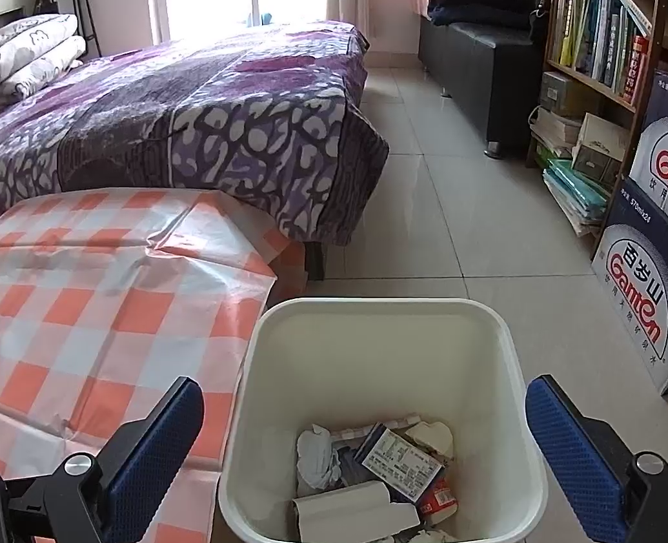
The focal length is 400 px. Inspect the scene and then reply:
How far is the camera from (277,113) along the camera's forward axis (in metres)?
0.577

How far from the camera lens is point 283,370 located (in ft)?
1.247

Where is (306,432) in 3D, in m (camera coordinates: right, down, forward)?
(-0.035, 0.190, 0.443)

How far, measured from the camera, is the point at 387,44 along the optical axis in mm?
2238

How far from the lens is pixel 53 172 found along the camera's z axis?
24.26 inches

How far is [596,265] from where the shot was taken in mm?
757

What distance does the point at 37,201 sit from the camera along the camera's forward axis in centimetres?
59.8

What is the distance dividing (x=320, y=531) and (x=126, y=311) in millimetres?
301

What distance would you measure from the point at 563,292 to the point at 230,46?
1.237m

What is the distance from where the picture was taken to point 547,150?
1.008m

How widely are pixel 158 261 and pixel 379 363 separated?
266 millimetres

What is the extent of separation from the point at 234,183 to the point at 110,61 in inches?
66.01

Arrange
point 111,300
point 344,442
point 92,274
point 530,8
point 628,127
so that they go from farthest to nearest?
1. point 530,8
2. point 628,127
3. point 344,442
4. point 92,274
5. point 111,300

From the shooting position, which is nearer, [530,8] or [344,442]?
[344,442]

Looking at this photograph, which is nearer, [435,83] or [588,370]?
[588,370]

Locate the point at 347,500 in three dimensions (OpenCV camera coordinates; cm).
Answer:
(1.0, 24.7, 38.0)

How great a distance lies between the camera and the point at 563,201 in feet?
2.761

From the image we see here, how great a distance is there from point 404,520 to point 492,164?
3.596 ft

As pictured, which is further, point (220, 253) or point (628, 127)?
point (628, 127)

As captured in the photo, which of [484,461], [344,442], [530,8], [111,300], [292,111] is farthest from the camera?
[530,8]

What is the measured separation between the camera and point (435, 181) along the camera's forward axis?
43.03 inches

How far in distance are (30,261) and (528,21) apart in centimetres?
188.3

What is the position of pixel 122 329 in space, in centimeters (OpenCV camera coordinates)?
(-21.0, 5.7, 35.3)
